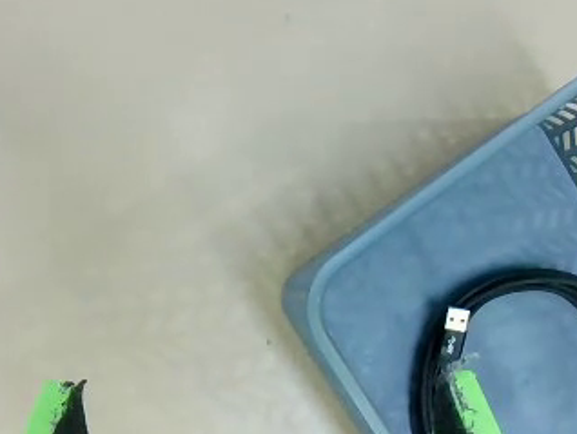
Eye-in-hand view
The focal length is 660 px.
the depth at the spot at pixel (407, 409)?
37.2 cm
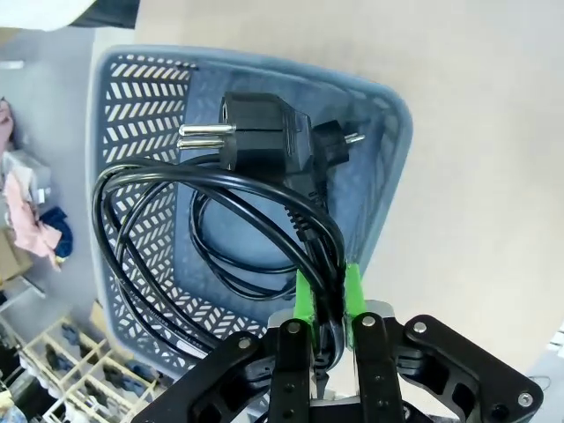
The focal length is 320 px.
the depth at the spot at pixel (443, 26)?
21.8 cm
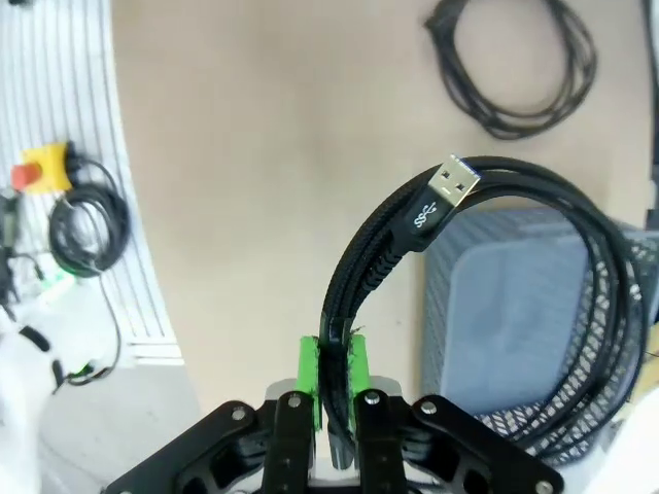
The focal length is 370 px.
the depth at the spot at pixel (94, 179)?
48.1 cm
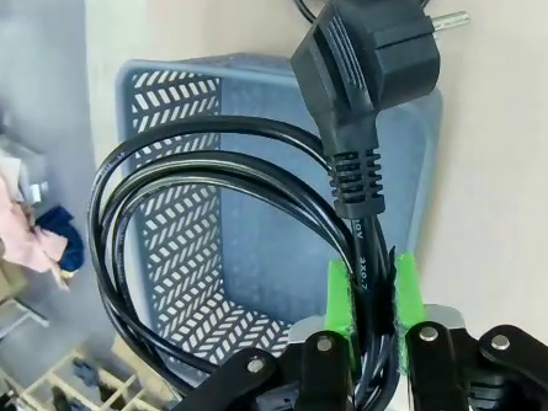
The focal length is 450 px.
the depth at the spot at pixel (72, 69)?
176.6 cm
